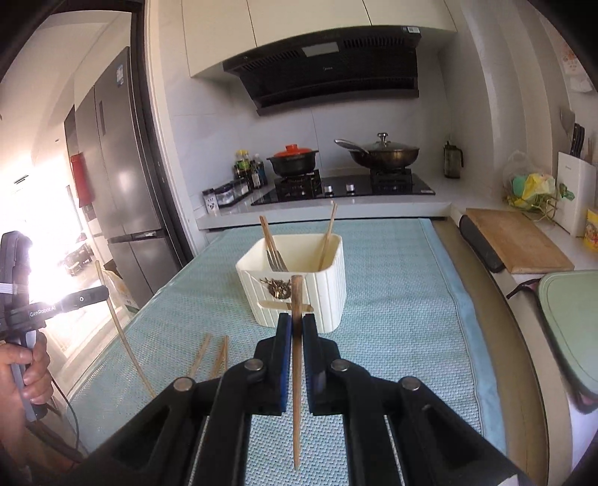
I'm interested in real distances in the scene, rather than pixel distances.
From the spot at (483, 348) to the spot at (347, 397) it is 346mm.
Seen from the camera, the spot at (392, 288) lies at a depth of 429mm.
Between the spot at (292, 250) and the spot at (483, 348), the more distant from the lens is the spot at (292, 250).
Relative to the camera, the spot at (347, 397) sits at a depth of 64mm.
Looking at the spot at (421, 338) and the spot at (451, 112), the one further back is the spot at (451, 112).
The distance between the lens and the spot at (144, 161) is 806mm.
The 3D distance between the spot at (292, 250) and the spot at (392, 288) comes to 214mm.
